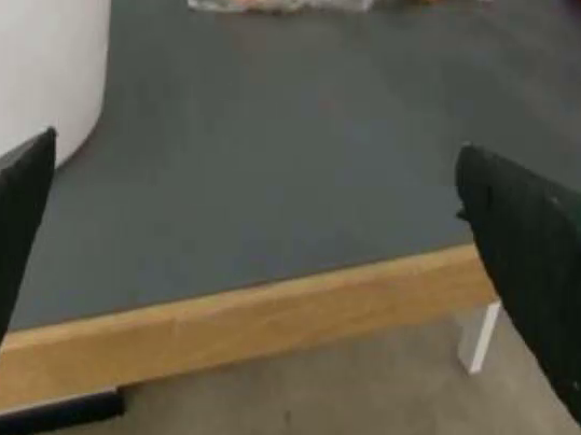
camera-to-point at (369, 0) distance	0.456 m
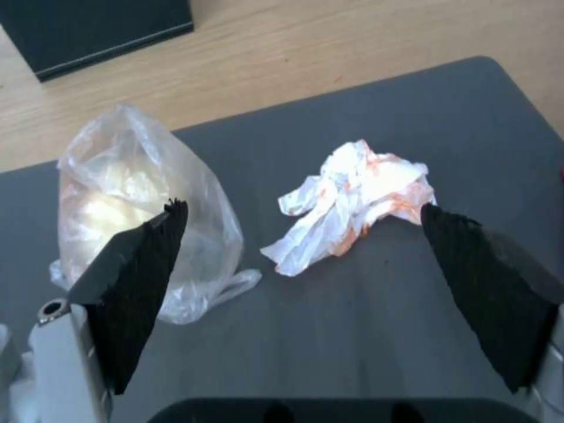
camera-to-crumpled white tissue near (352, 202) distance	0.192 m
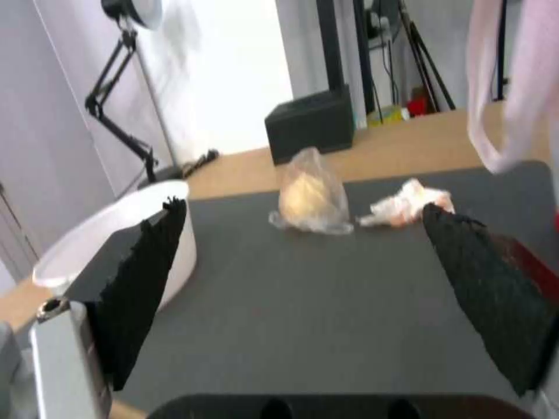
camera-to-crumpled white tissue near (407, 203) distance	0.384 m
